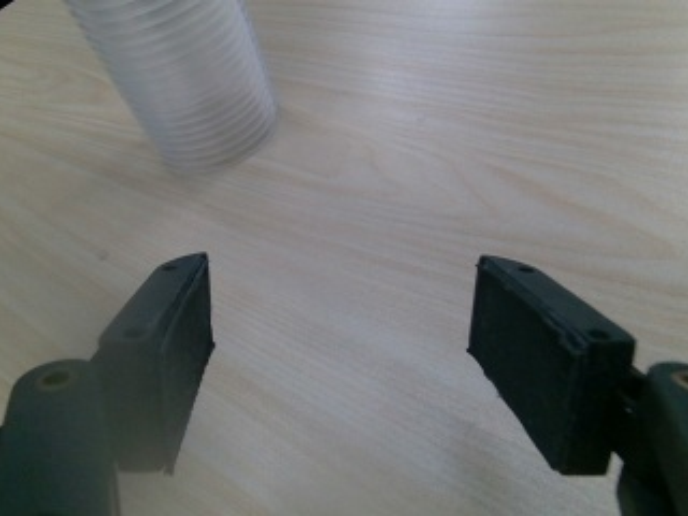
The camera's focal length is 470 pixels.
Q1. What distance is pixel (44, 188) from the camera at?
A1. 0.25 metres

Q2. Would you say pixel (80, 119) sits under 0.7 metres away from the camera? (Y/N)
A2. Y

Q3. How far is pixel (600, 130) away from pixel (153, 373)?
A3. 0.20 metres

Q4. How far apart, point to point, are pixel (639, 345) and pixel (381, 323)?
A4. 0.08 metres

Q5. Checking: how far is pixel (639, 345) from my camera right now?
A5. 0.14 metres

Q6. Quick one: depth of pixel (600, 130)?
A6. 0.20 metres

